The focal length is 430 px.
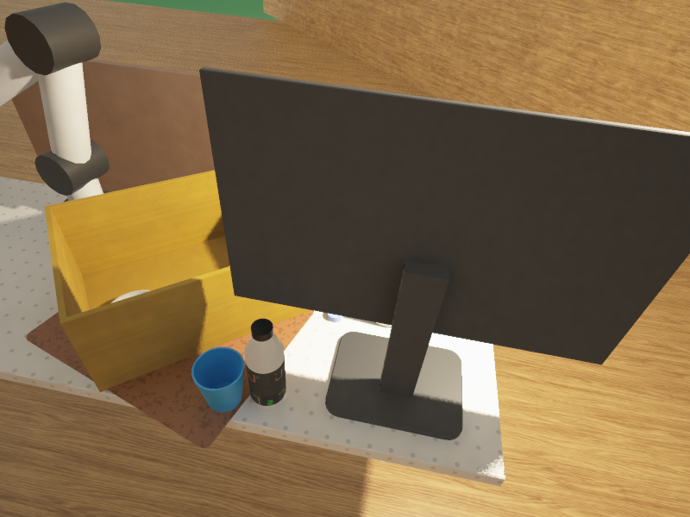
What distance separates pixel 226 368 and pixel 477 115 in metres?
0.522

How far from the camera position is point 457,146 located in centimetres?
43.9

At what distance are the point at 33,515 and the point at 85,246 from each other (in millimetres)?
768

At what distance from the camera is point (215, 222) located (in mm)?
955

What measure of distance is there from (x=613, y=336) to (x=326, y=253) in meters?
0.394

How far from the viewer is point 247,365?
2.026ft

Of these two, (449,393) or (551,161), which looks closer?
(551,161)

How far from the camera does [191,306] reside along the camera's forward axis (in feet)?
2.212

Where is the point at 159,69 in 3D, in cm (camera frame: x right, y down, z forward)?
(-52.2, -53.4, 121.4)

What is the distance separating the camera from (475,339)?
2.038 feet

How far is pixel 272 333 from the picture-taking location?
23.03 inches

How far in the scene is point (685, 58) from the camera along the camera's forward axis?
2.040 m

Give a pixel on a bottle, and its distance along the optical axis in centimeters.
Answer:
(266, 366), 59.9 centimeters

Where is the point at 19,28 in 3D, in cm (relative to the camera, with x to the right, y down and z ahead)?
(-52.0, -36.8, 68.7)

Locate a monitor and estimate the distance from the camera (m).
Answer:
(435, 209), 0.492 m

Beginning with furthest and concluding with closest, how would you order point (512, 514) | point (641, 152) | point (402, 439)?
point (512, 514) → point (402, 439) → point (641, 152)

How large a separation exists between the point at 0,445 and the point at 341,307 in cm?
120.3

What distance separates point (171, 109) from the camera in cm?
127.7

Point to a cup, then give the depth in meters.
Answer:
(220,375), 0.693 meters

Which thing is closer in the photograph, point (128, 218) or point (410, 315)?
point (410, 315)
